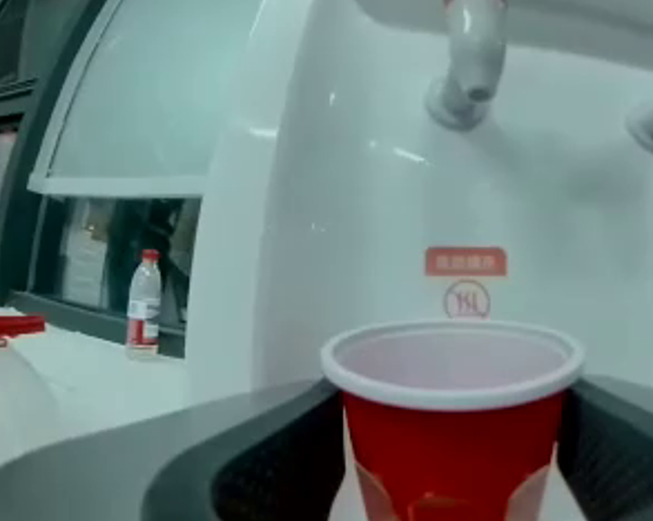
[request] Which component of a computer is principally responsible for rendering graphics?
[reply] The graphics processing unit (GPU)
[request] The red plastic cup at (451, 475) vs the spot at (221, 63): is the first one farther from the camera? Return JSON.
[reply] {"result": false}
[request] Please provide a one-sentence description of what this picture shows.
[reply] A red cup with a white rim stands in front of a white machine with a spout, while a clear bottle with a red cap stands on a white surface near a window with a lowered shade.
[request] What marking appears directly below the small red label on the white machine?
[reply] A red circular symbol
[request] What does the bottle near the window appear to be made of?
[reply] The bottle appears to be made of clear plastic.
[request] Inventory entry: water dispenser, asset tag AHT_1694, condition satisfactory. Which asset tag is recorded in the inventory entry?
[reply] The recorded asset tag is AHT_1694.
